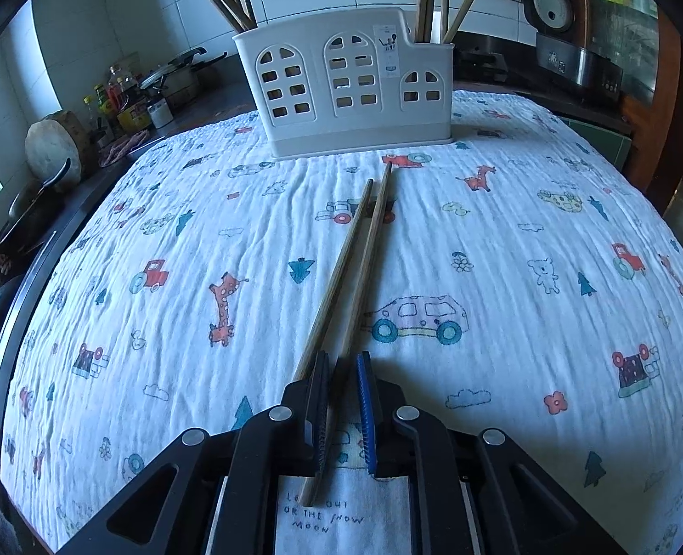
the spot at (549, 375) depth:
10.6 cm.
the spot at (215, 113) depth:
51.8 cm.
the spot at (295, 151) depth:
26.7 cm.
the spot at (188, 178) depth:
29.9 cm.
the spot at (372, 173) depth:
22.5 cm.
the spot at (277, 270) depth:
17.3 cm.
